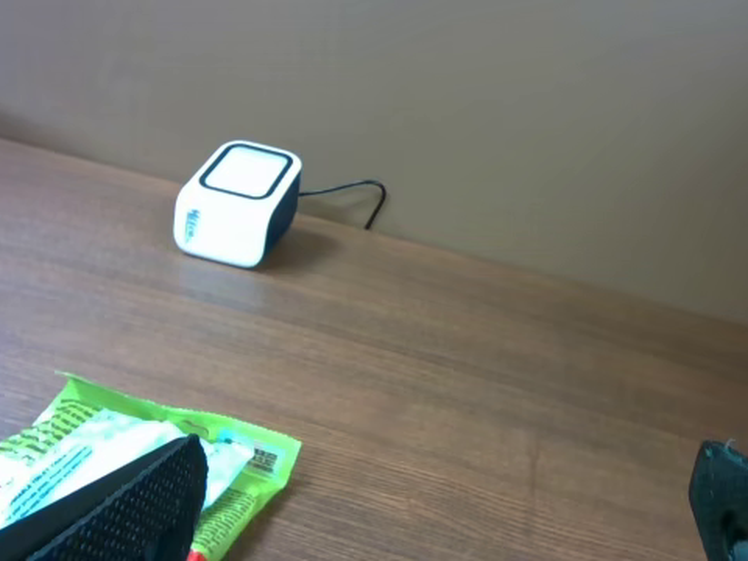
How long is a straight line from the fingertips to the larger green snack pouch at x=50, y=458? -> 236 mm.
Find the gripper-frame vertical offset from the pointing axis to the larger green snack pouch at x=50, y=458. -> 102 mm down.
